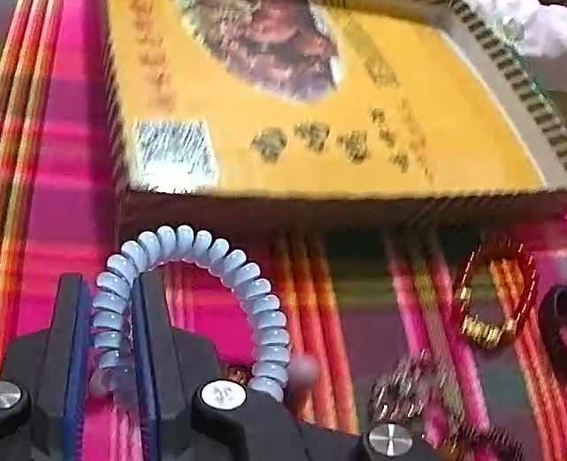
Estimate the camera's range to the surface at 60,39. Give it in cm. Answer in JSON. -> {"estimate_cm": 29.3}
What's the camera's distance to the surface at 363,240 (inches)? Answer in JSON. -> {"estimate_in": 11.2}
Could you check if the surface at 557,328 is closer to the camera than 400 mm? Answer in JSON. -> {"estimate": true}
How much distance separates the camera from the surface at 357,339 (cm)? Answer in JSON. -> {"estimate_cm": 24.9}
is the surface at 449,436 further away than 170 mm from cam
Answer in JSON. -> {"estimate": true}
